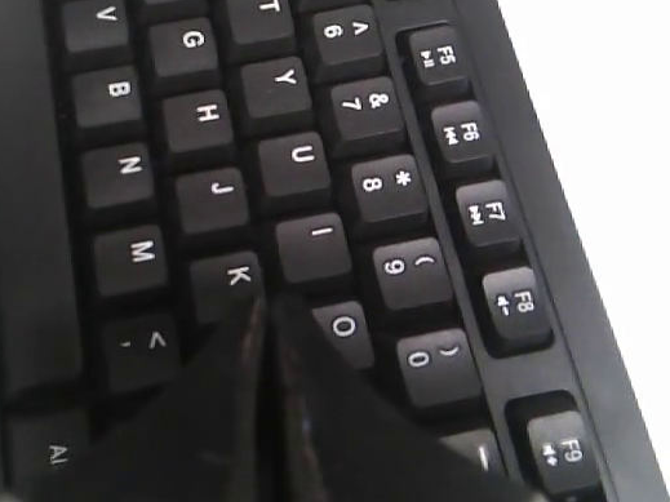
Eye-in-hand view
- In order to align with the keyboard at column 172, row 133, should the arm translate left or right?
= left
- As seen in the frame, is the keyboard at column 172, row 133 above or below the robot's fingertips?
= above
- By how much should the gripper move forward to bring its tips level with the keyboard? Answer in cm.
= 3.7
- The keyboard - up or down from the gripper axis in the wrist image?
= up
